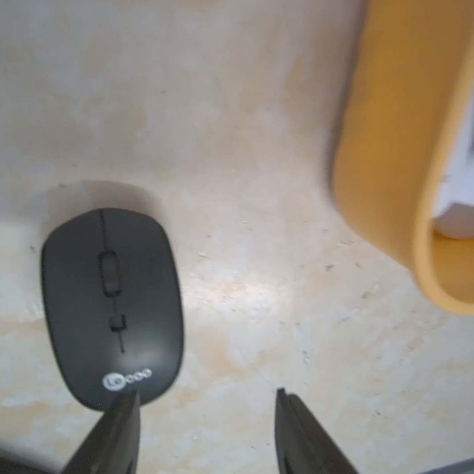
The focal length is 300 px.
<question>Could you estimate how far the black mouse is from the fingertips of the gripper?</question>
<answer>5.1 centimetres</answer>
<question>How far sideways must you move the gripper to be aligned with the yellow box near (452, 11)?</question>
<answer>Right by 7.5 centimetres</answer>
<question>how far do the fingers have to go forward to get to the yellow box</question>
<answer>4.3 centimetres</answer>
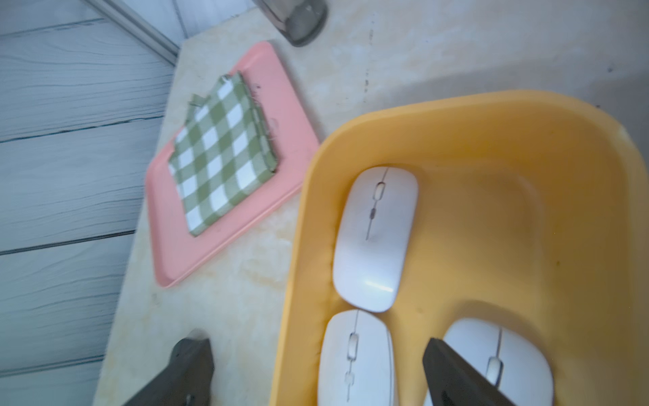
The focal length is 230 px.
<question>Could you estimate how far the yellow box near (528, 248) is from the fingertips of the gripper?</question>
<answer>14.5 centimetres</answer>
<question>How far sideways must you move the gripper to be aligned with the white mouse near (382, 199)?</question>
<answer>Right by 4.6 centimetres</answer>
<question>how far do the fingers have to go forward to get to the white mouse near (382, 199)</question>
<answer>9.8 centimetres</answer>
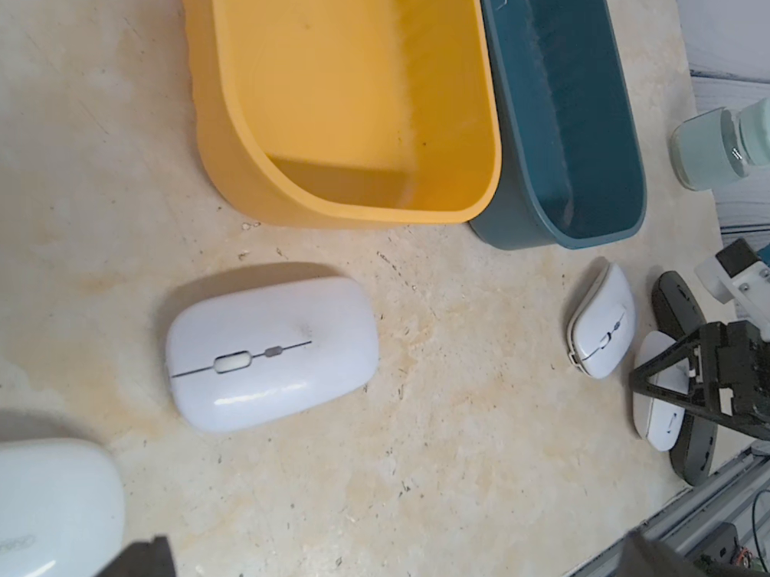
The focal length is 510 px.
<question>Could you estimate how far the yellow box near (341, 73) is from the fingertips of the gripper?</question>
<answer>26.0 centimetres</answer>
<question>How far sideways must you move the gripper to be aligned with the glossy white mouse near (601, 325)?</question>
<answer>Right by 18.5 centimetres</answer>
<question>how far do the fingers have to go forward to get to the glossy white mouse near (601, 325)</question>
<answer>29.7 centimetres</answer>
